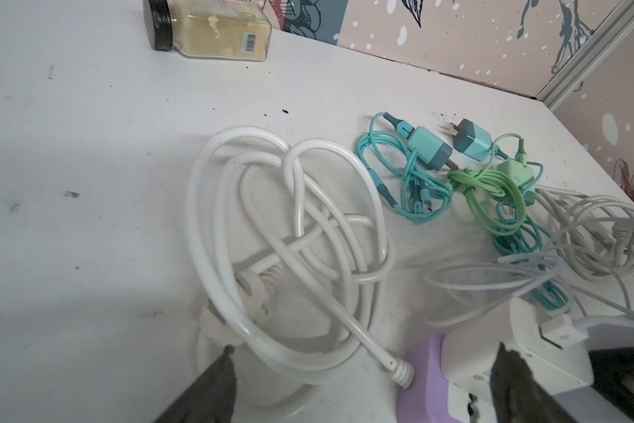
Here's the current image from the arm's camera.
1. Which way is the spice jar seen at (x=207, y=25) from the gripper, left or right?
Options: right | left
left
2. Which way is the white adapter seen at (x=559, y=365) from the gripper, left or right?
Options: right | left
right
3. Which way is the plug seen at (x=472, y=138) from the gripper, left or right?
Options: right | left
right
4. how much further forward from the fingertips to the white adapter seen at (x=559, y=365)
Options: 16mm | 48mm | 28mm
28mm
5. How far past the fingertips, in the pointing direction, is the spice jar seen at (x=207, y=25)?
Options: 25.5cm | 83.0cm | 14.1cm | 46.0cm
25.5cm
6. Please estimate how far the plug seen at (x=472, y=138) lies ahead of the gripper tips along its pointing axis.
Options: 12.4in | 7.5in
12.4in
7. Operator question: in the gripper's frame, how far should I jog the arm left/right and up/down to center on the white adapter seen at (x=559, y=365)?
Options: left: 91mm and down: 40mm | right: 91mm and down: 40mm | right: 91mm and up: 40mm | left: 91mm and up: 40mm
right: 91mm and down: 40mm
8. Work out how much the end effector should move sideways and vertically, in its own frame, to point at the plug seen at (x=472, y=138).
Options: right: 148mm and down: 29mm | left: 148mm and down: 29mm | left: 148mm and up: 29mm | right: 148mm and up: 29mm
right: 148mm and down: 29mm
